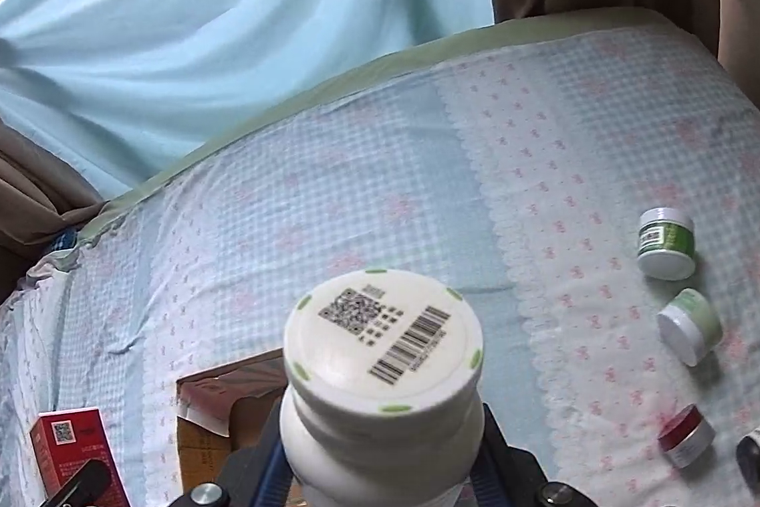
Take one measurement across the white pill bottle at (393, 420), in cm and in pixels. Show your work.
Real size ≈ 4.5 cm
Opposite edges: (280, 420), (482, 420)
Size in the image = 482 - 280 = 202 px
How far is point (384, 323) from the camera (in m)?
0.079
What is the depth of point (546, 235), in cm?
45.0
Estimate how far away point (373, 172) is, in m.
0.575
